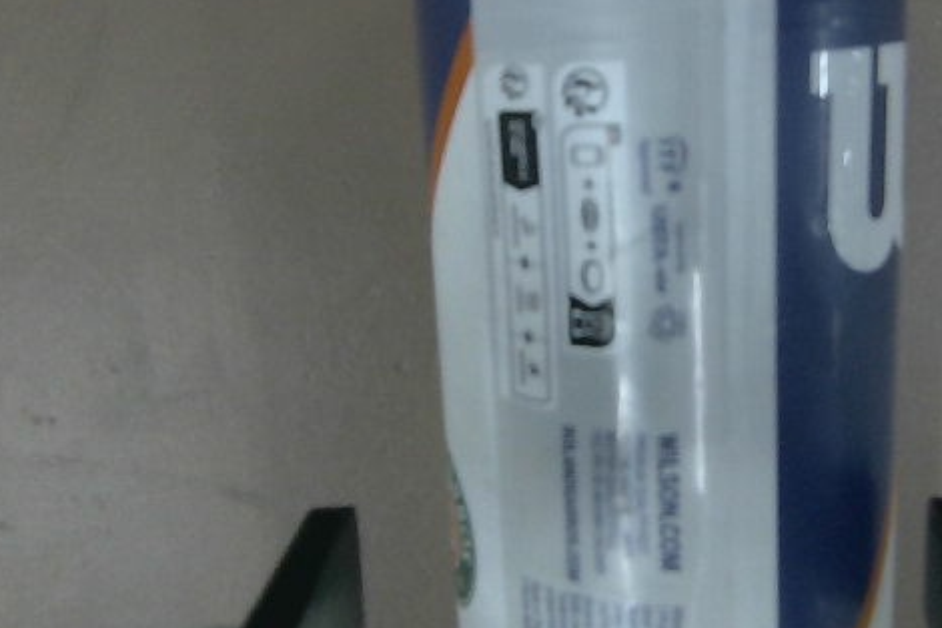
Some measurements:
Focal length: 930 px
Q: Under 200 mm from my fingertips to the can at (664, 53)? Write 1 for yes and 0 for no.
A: 1
